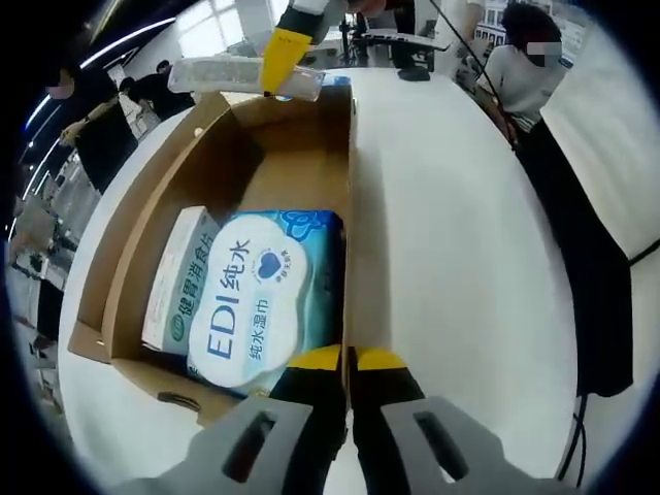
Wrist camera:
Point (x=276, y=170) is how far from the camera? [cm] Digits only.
25.0
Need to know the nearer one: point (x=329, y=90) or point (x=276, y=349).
point (x=276, y=349)
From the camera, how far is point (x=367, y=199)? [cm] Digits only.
21.8
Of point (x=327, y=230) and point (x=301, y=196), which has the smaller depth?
point (x=327, y=230)
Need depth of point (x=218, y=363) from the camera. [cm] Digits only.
9.5
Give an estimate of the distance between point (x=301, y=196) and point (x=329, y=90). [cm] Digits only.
12.4
